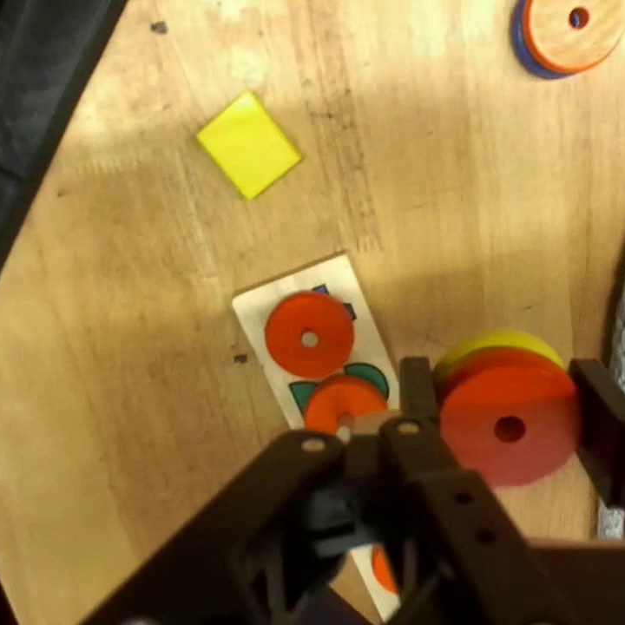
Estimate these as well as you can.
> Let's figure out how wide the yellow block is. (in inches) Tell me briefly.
The yellow block: about 1.3 inches.
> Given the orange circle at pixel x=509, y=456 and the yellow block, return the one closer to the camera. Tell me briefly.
The orange circle is closer.
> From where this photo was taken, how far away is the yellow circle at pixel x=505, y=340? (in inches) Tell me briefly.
It's about 6.3 inches away.
